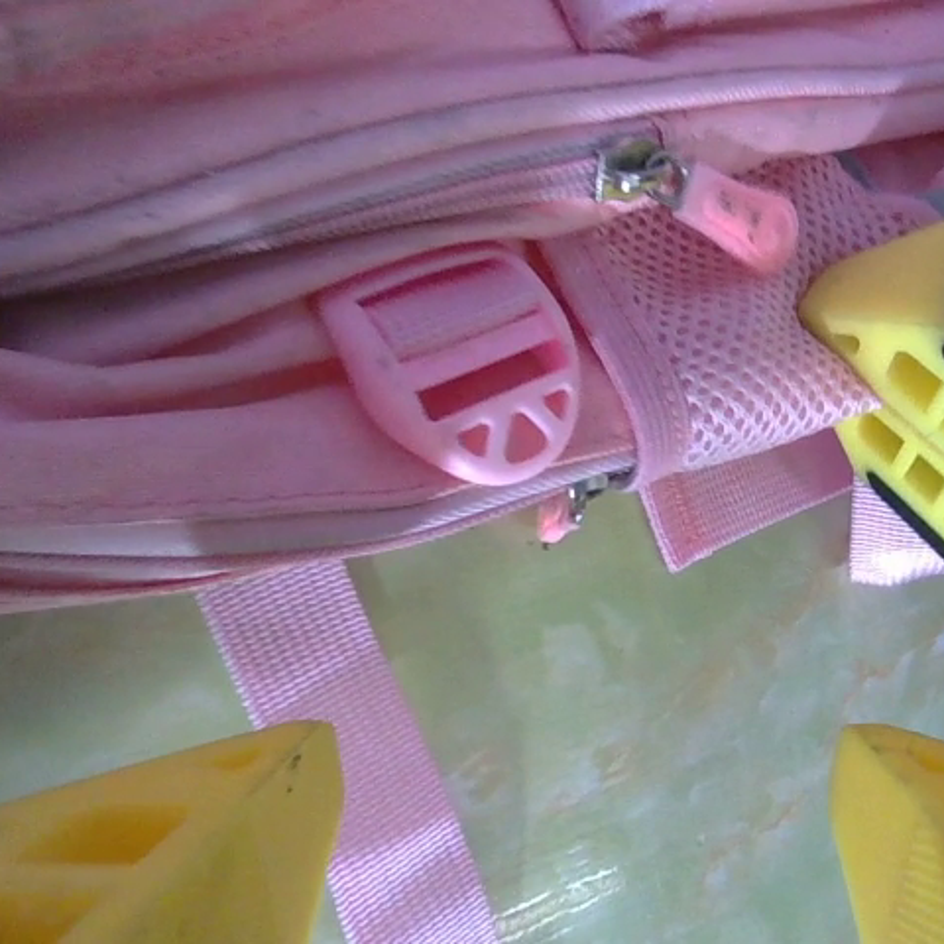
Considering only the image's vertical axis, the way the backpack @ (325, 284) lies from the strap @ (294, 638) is up.
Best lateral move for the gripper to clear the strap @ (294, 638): right.
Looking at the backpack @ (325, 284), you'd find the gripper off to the right in this shot.
